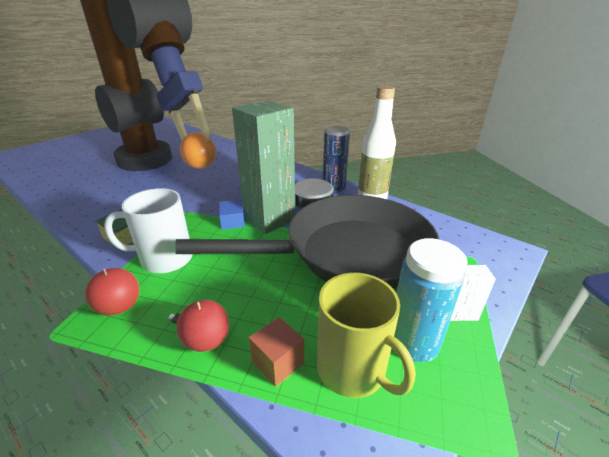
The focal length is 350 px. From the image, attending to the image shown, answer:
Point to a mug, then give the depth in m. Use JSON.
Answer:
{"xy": [359, 349], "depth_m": 0.328}

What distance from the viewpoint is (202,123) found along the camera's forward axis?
25.70 inches

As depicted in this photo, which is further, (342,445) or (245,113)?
(245,113)

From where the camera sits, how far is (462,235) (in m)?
0.63

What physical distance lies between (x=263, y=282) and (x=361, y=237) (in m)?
0.20

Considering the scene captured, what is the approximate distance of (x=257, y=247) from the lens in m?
0.52

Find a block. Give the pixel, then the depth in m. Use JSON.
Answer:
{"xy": [231, 214], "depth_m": 0.628}

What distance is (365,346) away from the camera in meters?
0.33

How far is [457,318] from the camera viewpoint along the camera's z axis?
1.509ft

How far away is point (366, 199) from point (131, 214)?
0.40 meters

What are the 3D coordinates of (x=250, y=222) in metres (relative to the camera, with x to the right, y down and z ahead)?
(-0.101, -0.012, 0.652)

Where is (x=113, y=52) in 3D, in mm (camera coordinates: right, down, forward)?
(-405, -371, 732)

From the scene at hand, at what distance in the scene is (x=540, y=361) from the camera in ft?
4.70

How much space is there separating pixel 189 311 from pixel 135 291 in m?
0.11

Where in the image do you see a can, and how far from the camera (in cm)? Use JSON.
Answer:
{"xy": [311, 191], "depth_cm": 69.3}

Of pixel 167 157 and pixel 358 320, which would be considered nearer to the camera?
pixel 358 320

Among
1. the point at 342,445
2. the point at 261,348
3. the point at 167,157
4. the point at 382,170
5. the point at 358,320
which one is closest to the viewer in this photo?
the point at 342,445

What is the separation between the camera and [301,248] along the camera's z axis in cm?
57.2

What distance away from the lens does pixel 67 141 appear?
3.374 feet

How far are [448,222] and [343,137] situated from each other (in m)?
0.26
